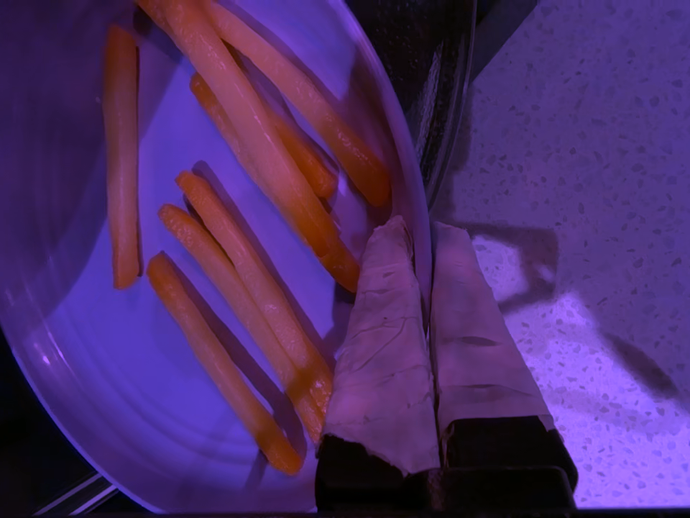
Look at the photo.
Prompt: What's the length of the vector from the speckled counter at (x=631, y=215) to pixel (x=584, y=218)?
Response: They're about 16mm apart.

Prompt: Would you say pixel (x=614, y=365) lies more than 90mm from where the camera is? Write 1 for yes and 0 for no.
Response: 1

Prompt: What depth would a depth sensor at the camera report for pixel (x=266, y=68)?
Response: I'd estimate 148mm.

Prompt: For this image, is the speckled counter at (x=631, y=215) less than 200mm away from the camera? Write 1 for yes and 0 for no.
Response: 1

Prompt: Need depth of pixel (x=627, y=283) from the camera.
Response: Estimated at 172mm.

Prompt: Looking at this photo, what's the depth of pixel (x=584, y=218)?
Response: Looks like 175mm.

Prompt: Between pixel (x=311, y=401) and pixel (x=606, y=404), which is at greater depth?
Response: My answer is pixel (x=606, y=404).

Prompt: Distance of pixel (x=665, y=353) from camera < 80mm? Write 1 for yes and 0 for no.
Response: 0

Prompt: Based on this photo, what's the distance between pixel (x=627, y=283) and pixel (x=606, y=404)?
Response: I get 53mm.

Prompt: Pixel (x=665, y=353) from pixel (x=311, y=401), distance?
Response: Looks like 135mm.

